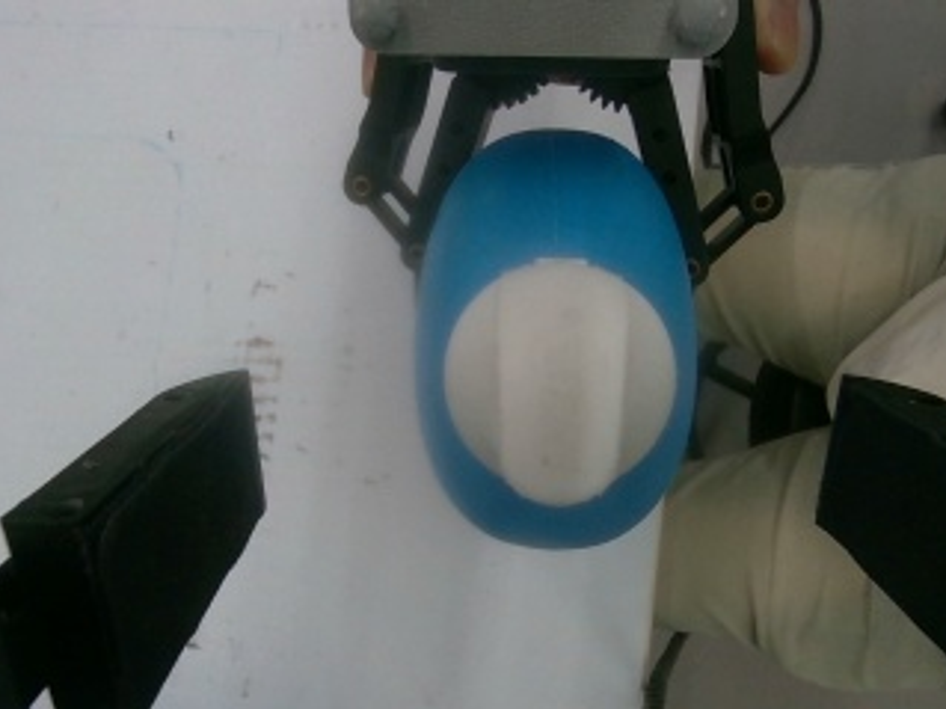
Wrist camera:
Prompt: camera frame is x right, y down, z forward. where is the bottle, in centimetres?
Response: (1.2, -2.4, 11.5)

